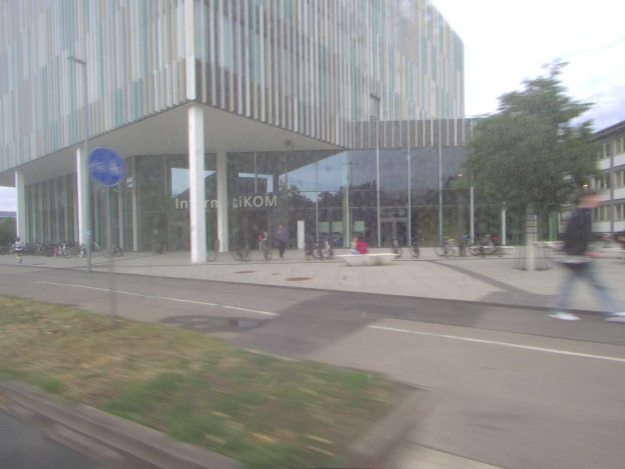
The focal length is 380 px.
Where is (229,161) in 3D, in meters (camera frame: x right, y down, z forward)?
(-7.07, -6.04, 33.43)

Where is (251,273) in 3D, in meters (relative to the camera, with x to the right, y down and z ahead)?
(-2.19, 1.36, 13.97)

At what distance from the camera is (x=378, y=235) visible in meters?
31.0

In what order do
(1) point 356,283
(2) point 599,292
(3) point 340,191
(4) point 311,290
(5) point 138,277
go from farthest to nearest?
(3) point 340,191 → (5) point 138,277 → (1) point 356,283 → (4) point 311,290 → (2) point 599,292

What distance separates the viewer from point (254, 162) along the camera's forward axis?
3607cm

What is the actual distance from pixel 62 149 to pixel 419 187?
2803cm

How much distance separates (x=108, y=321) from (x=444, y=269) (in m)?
9.88

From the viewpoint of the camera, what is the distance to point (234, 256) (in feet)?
84.8

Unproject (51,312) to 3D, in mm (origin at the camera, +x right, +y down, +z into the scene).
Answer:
(-5155, 1499, 7856)

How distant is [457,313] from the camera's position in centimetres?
643

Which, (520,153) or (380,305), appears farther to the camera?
(520,153)

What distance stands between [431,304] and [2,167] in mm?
47969

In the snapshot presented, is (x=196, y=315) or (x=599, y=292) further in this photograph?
(x=196, y=315)

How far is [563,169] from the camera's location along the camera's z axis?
1033 centimetres

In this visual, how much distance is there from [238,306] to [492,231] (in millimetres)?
68706

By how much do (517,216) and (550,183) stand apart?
1503mm

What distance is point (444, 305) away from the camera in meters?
7.06

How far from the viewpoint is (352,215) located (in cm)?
3140

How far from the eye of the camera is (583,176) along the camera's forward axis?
10.7m

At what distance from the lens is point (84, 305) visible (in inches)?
359

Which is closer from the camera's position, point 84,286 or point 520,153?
point 520,153

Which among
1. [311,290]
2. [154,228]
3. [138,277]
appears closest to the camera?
[311,290]

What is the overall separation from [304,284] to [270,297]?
2.00 m
